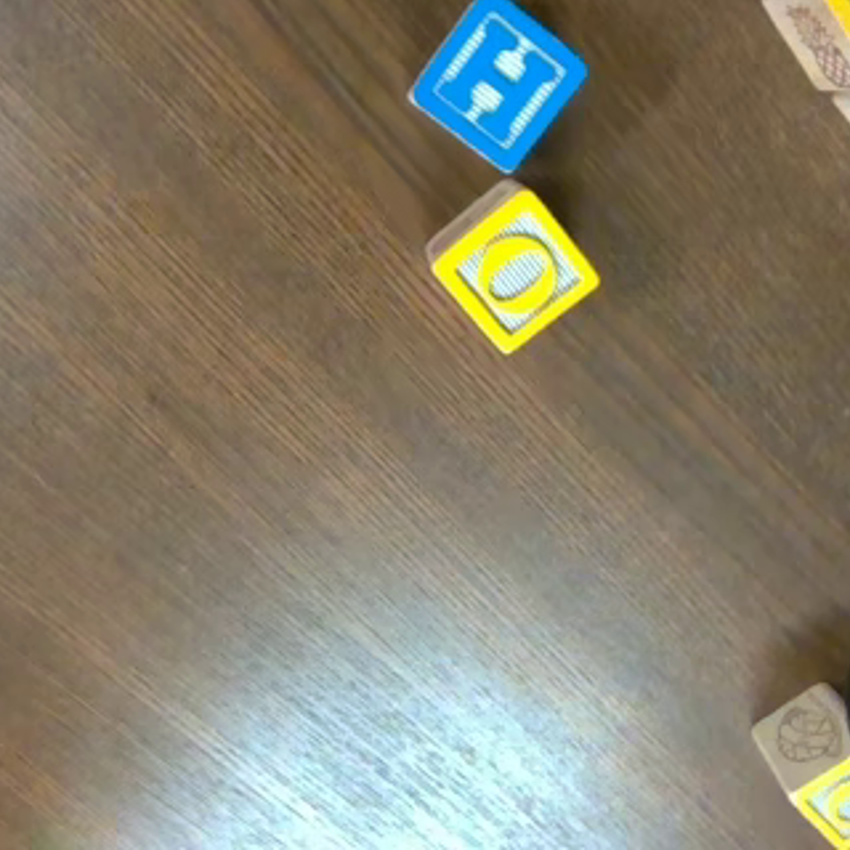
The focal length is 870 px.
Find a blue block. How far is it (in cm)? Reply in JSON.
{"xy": [506, 75], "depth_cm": 19.5}
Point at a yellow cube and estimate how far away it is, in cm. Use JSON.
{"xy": [511, 266], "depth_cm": 20.9}
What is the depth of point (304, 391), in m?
0.252
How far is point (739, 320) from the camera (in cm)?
24.5
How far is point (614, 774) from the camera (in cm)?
29.1
